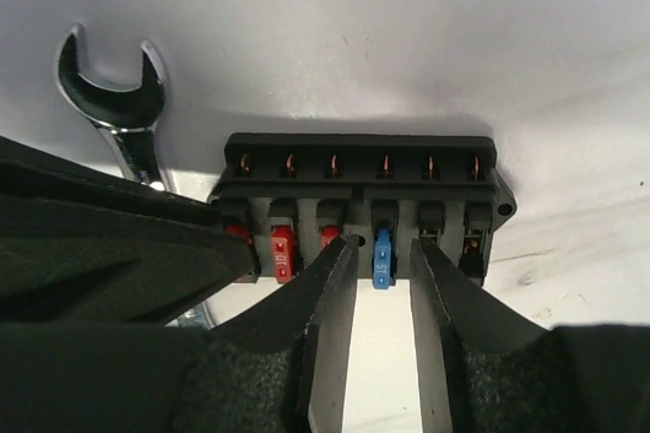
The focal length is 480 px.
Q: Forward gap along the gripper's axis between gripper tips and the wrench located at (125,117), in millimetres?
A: about 39 mm
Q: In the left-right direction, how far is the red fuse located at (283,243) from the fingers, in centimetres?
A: left 2.9 cm
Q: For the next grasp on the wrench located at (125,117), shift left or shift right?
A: left
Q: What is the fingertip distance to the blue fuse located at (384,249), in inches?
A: about 0.3 in
